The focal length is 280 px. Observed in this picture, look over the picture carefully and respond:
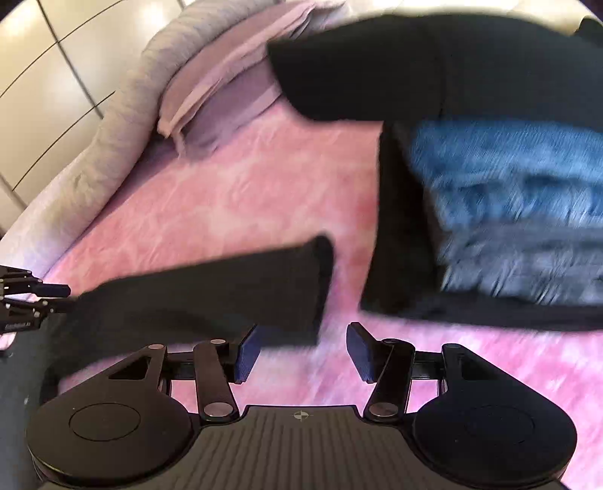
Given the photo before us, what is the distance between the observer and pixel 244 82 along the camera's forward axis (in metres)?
0.378

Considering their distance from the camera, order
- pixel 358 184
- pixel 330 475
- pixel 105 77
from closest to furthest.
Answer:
pixel 330 475, pixel 358 184, pixel 105 77

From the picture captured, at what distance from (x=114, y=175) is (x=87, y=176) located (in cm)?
5.2

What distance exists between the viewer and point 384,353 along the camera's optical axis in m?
0.094

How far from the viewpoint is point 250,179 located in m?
0.333

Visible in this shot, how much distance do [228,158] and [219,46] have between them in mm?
188

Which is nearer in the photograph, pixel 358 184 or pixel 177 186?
pixel 358 184

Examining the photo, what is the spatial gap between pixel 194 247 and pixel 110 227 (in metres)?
0.208

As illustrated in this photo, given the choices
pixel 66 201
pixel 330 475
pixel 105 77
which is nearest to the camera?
pixel 330 475

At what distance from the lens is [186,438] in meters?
0.043

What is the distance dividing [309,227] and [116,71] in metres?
1.932

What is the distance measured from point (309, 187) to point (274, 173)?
57 millimetres

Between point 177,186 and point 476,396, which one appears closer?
point 476,396

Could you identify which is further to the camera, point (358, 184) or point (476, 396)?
point (358, 184)

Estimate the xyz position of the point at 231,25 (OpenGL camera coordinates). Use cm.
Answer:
(-10.8, 36.7, -31.0)

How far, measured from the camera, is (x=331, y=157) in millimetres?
317

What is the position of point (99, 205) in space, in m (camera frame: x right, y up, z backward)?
(-0.348, 0.091, -0.382)

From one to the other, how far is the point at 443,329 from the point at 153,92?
0.487 m

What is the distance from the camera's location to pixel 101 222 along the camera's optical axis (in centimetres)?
39.0

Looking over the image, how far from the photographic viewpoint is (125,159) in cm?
37.5

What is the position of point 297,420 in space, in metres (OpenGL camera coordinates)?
(-0.001, -0.035, -0.053)

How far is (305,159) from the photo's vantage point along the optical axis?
0.327 metres

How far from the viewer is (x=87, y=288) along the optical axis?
31.4cm
